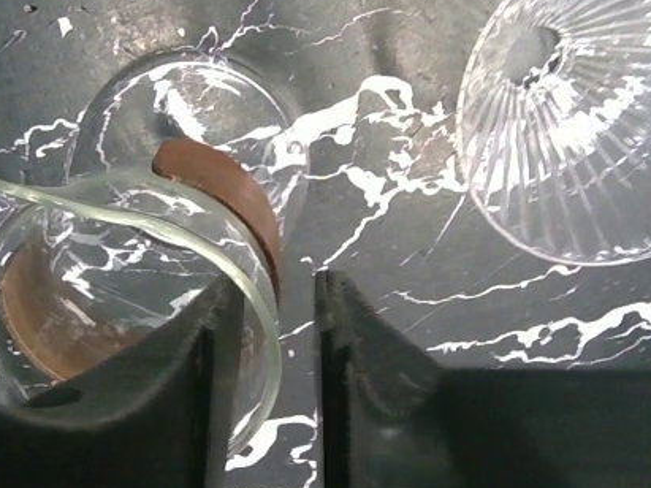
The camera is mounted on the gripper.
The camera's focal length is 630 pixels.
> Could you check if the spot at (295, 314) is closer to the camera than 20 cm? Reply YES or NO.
NO
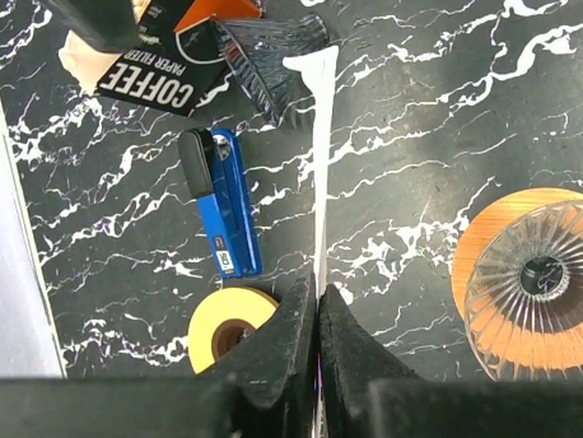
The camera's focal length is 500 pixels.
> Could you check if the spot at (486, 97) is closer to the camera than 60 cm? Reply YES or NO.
YES
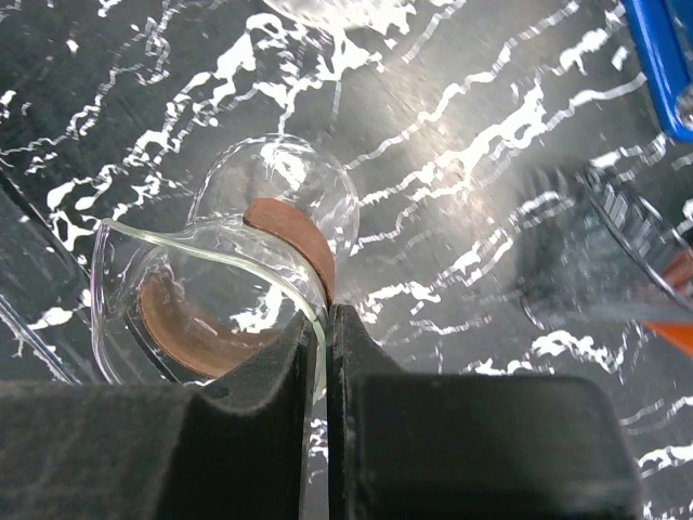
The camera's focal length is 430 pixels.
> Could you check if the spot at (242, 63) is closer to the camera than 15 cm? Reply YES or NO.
NO
